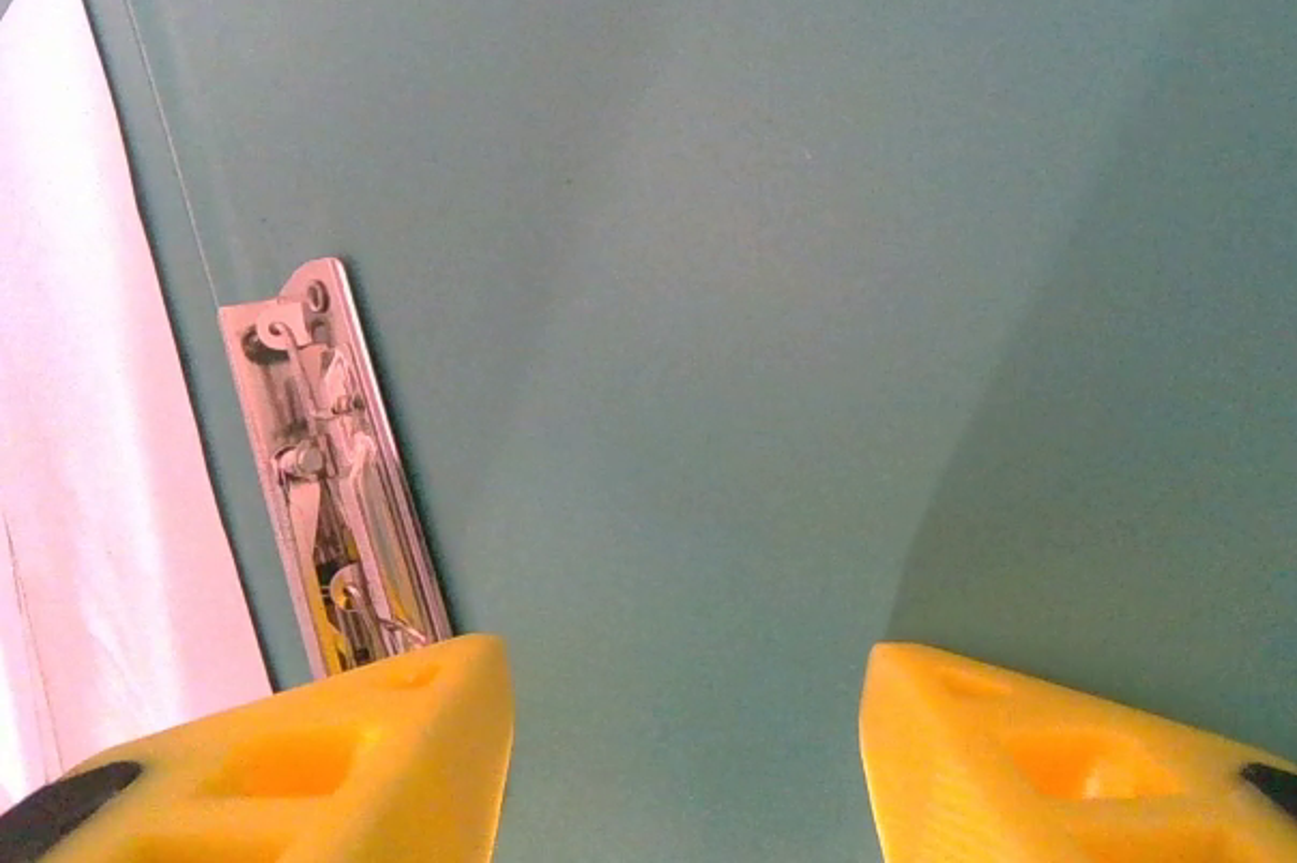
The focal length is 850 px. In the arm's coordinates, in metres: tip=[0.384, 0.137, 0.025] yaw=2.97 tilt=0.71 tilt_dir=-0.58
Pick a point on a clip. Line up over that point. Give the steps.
Clip: pixel (323, 456)
Where the gripper would land: (755, 638)
Offset right in the image ≈ -0.090 m
Offset up in the image ≈ 0.008 m
Image right, in the arm's axes = (cos(yaw), sin(yaw)) = (cos(2.97), sin(2.97)) = (-0.985, 0.171)
Image up, in the arm's axes = (-sin(yaw), cos(yaw)) = (-0.171, -0.985)
Move = offset right × image right + offset up × image up = -0.090 × (-0.985, 0.171) + 0.008 × (-0.171, -0.985) = (0.087, -0.023) m
Target = tip + move = (0.384, 0.137) + (0.087, -0.023) = (0.471, 0.114) m
Length of the move = √(0.087² + (-0.023)²) = 0.090 m
Lined up to begin with (within 0.02 m)? 0.090 ≥ 0.02, so no
